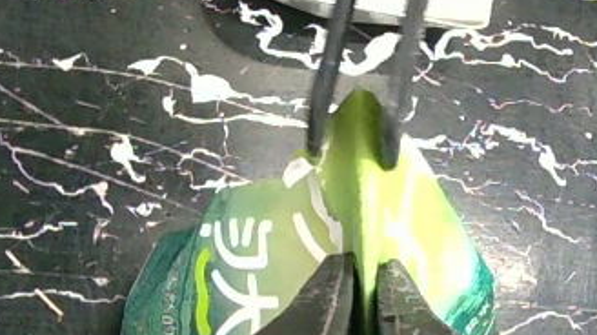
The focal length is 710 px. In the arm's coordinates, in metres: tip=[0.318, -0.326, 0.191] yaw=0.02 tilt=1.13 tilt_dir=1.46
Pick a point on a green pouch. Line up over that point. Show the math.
Green pouch: at (217, 279)
Spot straight below the gripper: (362, 277)
Gap right in the picture ≈ -0.028 m
Gap up in the picture ≈ 0.003 m
Picture right, in the arm's axes = (cos(yaw), sin(yaw)) = (cos(0.02), sin(0.02)) = (1.000, 0.020)
Picture up, in the arm's axes = (-sin(yaw), cos(yaw)) = (-0.020, 1.000)
Move = gap right × picture right + gap up × picture up = -0.028 × (1.000, 0.020) + 0.003 × (-0.020, 1.000) = (-0.028, 0.002) m
New position = tip + move = (0.318, -0.326) + (-0.028, 0.002) = (0.290, -0.324) m
Distance to move = √((-0.028)² + 0.002²) = 0.028 m
Already lined up (within 0.02 m)? 0.028 ≥ 0.02, so no
